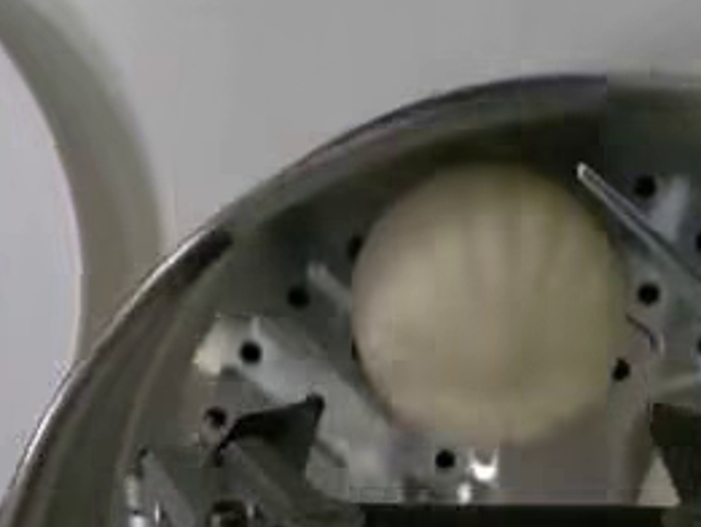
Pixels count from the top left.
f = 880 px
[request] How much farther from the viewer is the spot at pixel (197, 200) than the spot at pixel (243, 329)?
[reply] About 147 mm
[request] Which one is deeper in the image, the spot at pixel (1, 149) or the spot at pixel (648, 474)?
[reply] The spot at pixel (1, 149)
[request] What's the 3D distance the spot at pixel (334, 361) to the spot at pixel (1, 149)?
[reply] About 213 mm
